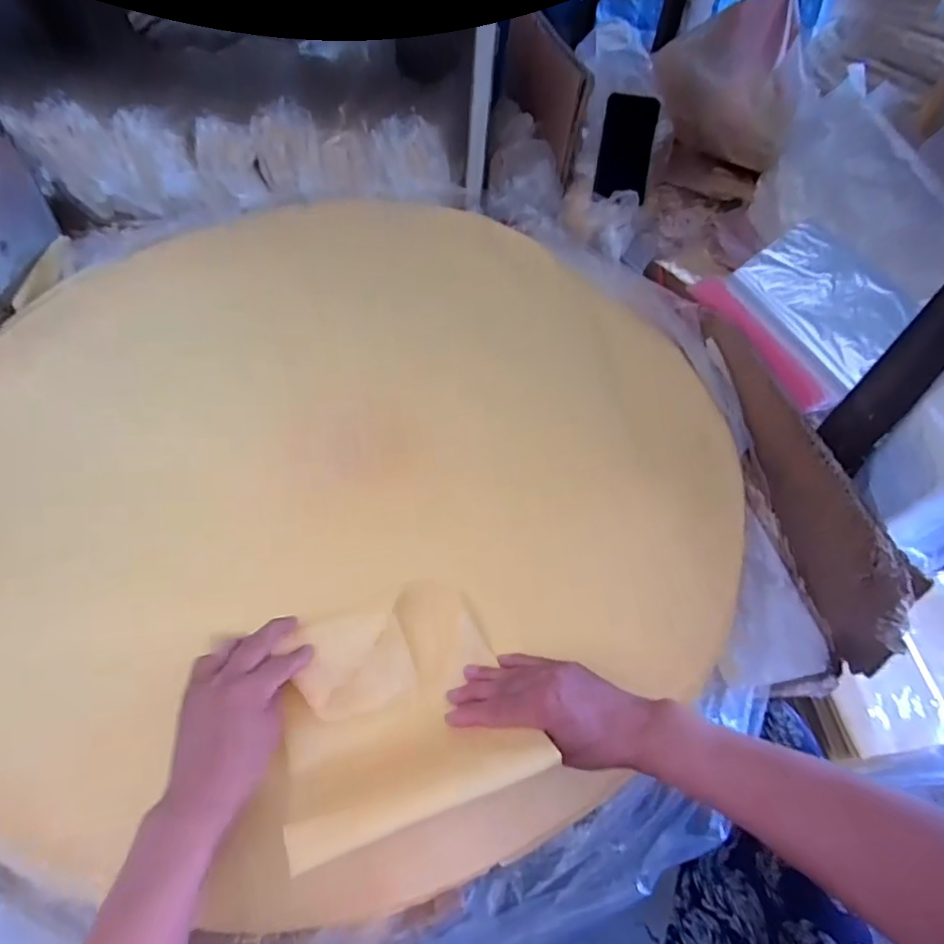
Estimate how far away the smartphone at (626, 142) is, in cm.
81.1
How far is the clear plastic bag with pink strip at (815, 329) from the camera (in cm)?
59.5
